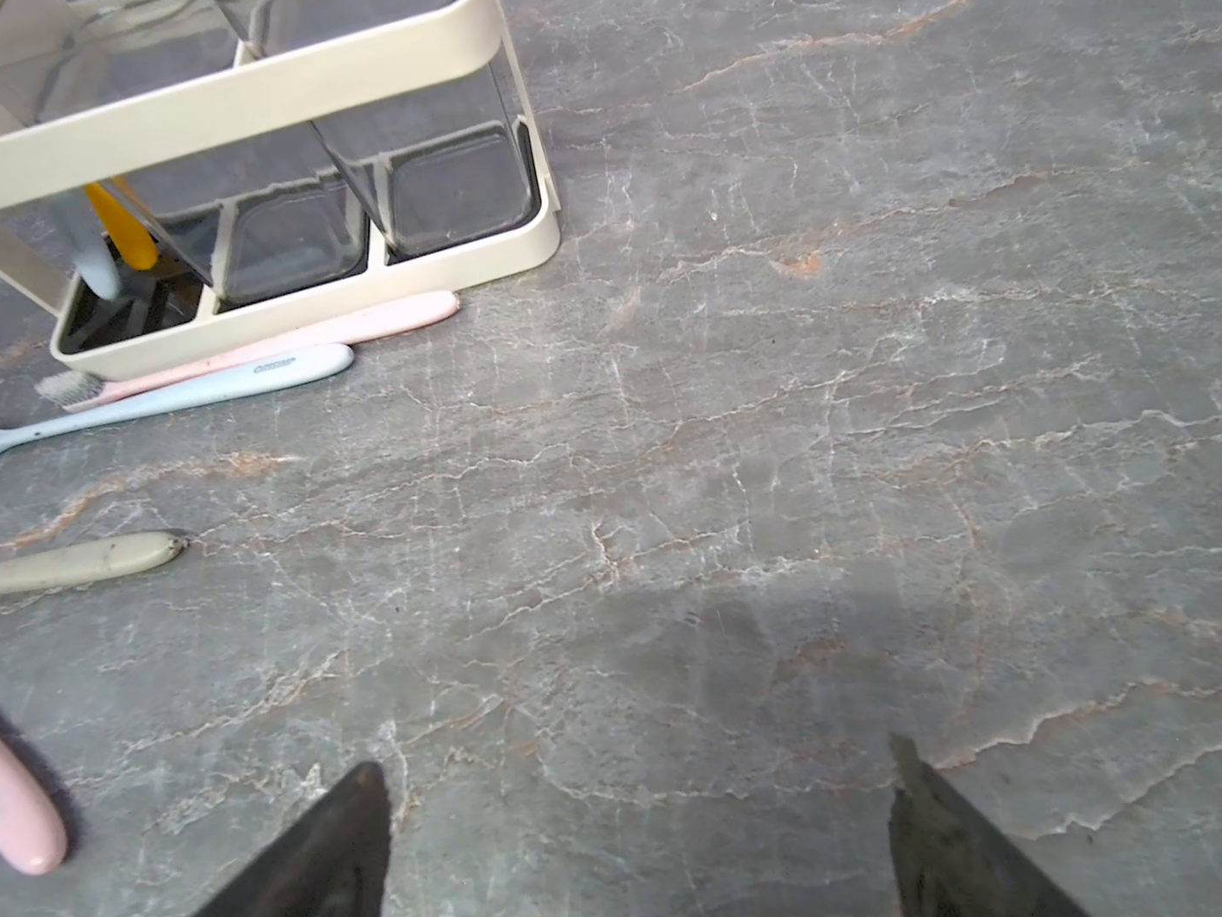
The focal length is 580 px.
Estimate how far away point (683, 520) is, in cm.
20.2
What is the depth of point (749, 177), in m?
0.272
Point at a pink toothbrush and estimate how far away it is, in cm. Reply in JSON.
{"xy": [76, 389], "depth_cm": 25.3}
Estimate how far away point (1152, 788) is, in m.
0.152
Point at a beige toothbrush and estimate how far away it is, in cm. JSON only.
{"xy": [105, 558], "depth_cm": 21.6}
